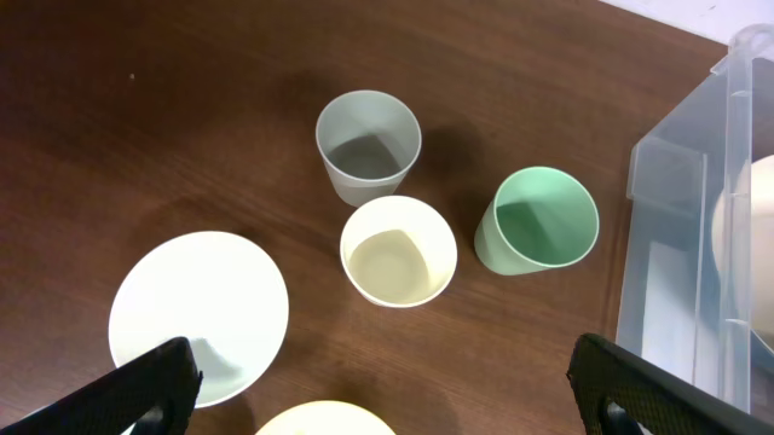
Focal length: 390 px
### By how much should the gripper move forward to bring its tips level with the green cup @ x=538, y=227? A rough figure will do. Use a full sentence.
Depth-wise, along the approach, the green cup @ x=538, y=227 lies in front of the fingers by 24 cm.

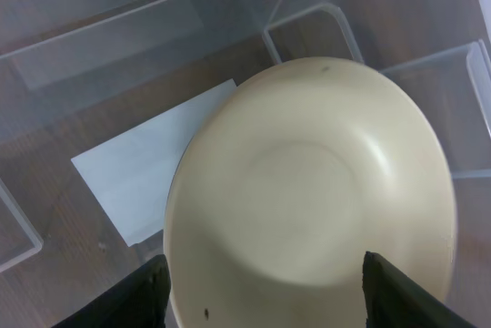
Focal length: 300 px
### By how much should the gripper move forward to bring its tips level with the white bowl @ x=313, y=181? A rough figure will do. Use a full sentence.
Depth-wise, along the approach, the white bowl @ x=313, y=181 lies in front of the fingers by 12 cm.

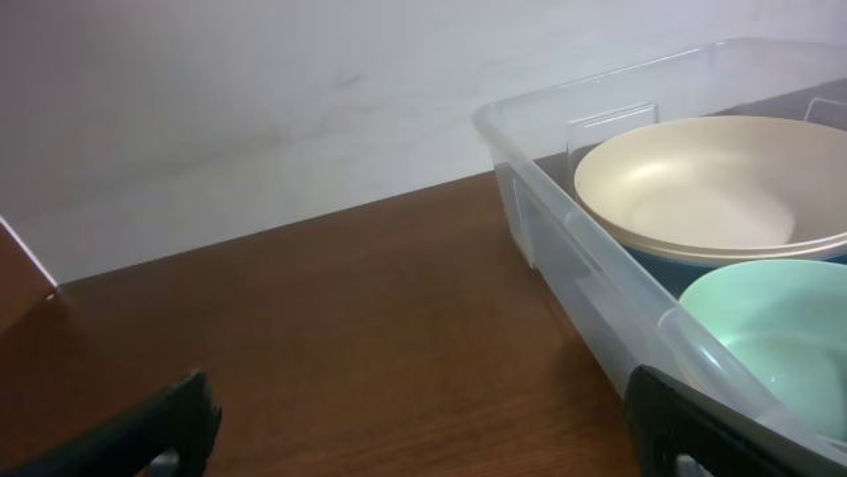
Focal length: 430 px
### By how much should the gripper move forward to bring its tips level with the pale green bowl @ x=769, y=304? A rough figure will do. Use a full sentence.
Depth-wise, along the approach, the pale green bowl @ x=769, y=304 lies in front of the fingers by 14 cm.

